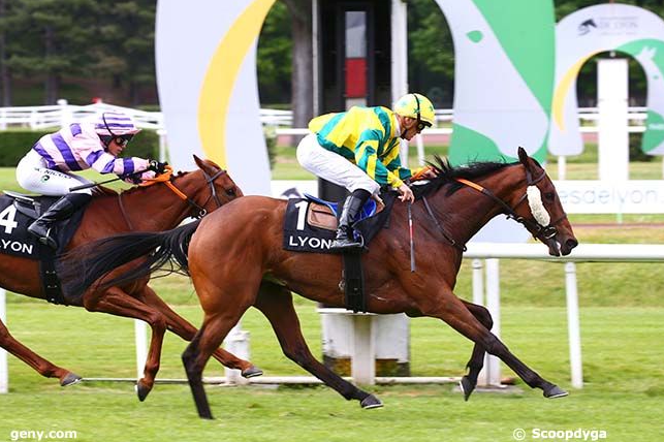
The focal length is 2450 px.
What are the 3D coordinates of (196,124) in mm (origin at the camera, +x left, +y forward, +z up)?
(887, 16094, 633)

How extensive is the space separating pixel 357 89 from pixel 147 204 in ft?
5.52

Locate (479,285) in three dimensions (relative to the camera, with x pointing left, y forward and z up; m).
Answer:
(-0.88, 14.62, -0.38)

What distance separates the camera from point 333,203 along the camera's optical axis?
1306 centimetres

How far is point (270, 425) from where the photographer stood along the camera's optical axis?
11.7 metres

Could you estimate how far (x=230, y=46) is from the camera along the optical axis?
16.2 meters

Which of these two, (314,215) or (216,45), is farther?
(216,45)

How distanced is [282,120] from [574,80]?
15584 mm

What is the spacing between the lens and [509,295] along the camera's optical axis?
70.6 feet

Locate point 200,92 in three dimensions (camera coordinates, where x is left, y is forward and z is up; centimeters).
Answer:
(86, 1611, 84)

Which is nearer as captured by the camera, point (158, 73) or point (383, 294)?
point (383, 294)

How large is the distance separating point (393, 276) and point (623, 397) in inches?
64.9

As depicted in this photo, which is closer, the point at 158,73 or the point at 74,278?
the point at 74,278

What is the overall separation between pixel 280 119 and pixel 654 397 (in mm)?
35424

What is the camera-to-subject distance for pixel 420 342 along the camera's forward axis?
17.8 metres

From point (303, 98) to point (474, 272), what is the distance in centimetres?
3523

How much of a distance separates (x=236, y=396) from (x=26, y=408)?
148cm

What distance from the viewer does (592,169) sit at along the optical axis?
40560 millimetres

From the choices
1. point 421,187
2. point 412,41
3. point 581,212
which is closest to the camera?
point 421,187

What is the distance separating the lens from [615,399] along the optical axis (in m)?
13.4

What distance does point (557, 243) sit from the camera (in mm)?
12960

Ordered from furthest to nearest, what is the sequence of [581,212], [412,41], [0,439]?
[412,41]
[581,212]
[0,439]

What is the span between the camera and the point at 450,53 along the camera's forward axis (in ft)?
219
